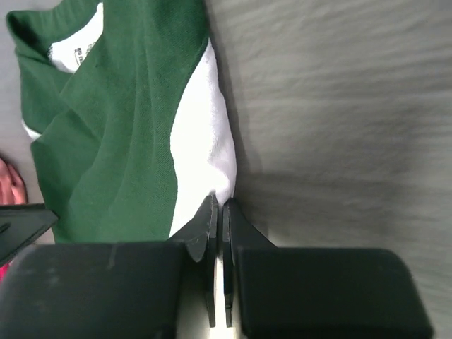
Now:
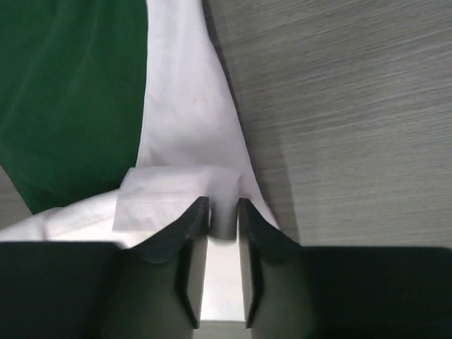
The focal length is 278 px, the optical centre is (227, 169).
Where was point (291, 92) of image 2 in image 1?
hidden
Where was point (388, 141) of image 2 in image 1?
out of view
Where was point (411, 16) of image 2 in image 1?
out of view
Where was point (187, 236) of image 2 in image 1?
on the gripper
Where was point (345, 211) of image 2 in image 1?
out of view
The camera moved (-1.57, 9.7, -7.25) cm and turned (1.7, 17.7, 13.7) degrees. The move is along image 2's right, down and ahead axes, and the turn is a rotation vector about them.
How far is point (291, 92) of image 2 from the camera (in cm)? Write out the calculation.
Same point in image 1: hidden, so can't triangulate
Depth by eye ≈ 20.1 cm
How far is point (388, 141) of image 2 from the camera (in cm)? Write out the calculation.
Same point in image 1: out of view, so can't triangulate
Depth by eye ≈ 19.3 cm
